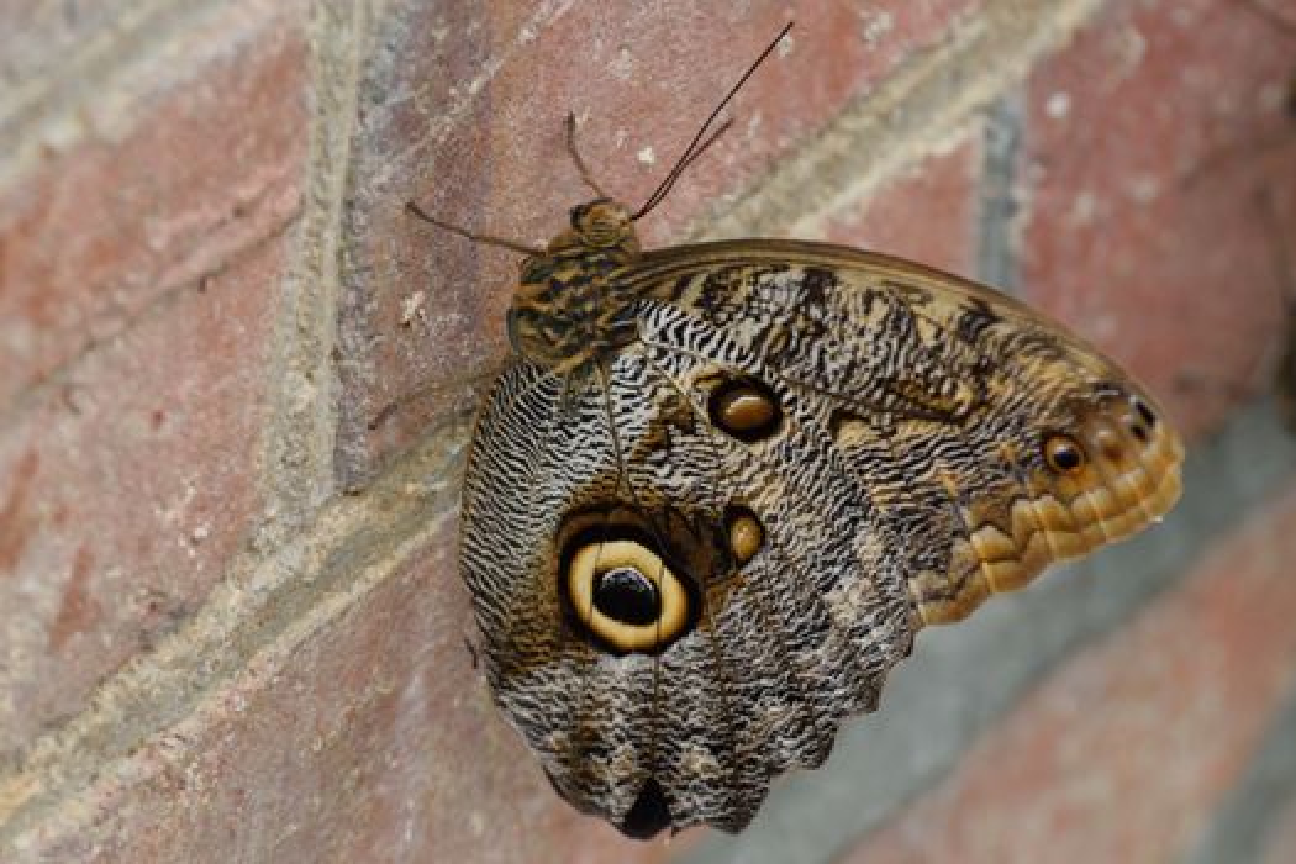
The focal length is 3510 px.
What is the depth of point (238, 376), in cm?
41.6
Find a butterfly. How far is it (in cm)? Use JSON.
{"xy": [761, 494], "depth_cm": 46.8}
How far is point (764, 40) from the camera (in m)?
0.483
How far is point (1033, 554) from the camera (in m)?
0.486
